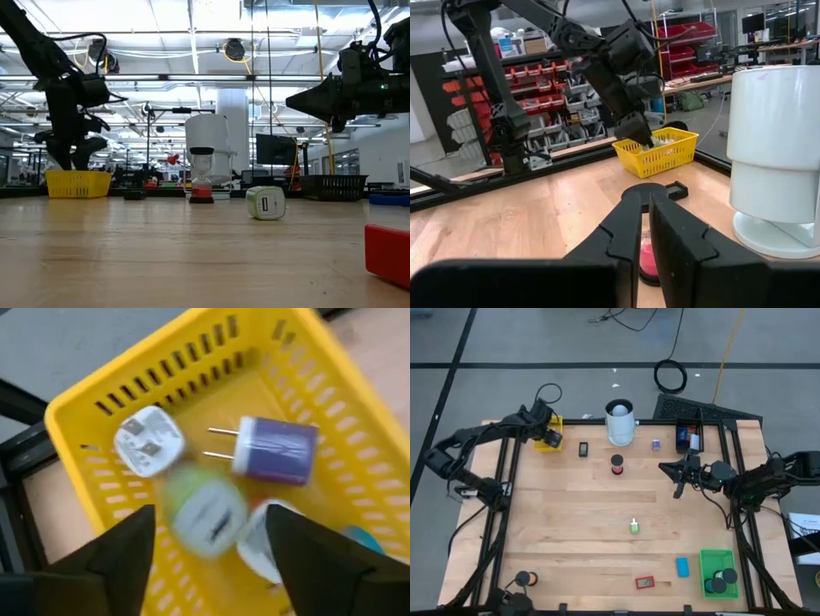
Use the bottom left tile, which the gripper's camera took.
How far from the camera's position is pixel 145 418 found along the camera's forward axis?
0.119 metres

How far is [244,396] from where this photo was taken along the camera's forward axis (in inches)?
6.04

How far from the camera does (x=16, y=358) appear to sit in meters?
0.849

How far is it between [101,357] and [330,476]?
31.92 inches

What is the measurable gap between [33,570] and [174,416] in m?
0.116

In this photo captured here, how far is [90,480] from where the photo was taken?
107 millimetres

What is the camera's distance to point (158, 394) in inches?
5.26

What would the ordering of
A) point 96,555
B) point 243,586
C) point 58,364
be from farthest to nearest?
point 58,364 > point 243,586 > point 96,555

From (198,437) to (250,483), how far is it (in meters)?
0.037

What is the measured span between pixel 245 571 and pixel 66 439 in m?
0.105

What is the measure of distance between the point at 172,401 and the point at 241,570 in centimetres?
9.4

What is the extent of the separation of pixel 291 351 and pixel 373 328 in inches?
2.53

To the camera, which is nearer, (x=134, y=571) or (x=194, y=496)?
(x=134, y=571)

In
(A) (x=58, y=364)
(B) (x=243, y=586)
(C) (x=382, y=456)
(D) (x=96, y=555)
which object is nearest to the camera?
(D) (x=96, y=555)

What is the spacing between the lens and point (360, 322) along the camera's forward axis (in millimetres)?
152

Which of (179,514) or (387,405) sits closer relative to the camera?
(179,514)

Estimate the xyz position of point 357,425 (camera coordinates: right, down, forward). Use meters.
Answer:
(0.054, -0.013, 0.105)

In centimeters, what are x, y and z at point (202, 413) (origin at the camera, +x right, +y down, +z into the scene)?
(-0.2, -2.7, 15.6)

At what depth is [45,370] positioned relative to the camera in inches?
32.41

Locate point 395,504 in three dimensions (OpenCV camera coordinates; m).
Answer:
(0.072, 0.016, 0.111)

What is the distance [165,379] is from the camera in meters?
0.126

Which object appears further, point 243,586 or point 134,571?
point 243,586

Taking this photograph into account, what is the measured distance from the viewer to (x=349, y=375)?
0.315 ft
